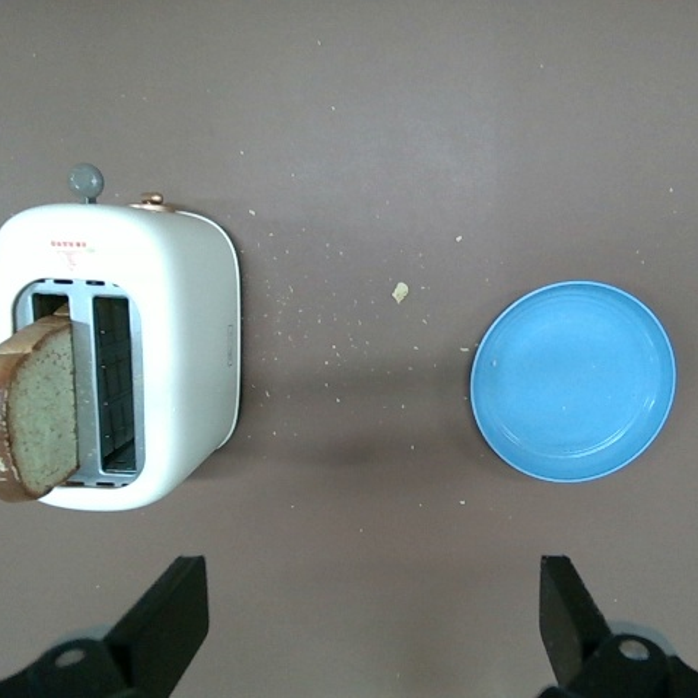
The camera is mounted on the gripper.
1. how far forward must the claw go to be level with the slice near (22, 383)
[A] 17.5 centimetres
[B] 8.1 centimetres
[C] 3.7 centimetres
[A]
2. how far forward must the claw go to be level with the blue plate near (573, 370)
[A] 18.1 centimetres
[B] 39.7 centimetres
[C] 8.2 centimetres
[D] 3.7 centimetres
[B]
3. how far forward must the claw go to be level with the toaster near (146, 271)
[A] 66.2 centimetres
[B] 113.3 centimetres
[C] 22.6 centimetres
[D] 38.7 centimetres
[C]
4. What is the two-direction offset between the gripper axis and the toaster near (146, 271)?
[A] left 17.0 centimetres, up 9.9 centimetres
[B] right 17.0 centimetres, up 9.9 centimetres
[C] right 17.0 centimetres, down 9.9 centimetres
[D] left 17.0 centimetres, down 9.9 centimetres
[A]
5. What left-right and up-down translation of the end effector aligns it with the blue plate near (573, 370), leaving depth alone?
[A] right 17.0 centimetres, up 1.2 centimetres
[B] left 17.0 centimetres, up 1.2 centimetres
[A]
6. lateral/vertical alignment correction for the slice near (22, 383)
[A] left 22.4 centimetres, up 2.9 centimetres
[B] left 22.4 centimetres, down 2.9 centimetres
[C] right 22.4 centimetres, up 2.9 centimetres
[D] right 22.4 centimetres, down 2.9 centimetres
[A]
